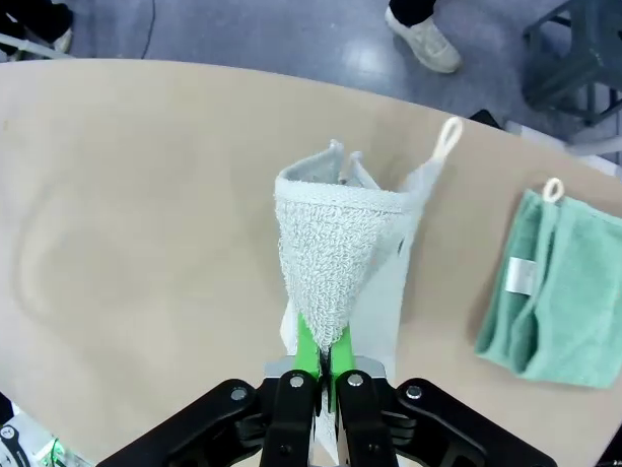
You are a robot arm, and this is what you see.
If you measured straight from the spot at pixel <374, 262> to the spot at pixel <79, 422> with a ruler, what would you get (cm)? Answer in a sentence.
Measured point to point, the spot at pixel <374, 262> and the spot at pixel <79, 422> are 56.4 cm apart.
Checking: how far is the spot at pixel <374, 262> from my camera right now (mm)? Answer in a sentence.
The spot at pixel <374, 262> sits 125 mm from the camera.
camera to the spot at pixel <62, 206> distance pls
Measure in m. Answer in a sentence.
The z-distance from the camera to the spot at pixel <62, 206> is 0.390 m.
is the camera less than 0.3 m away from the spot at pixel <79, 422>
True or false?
False
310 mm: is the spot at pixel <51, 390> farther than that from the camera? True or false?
True
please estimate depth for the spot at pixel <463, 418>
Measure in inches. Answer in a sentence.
Measured from the camera, the spot at pixel <463, 418> is 3.3 in away.
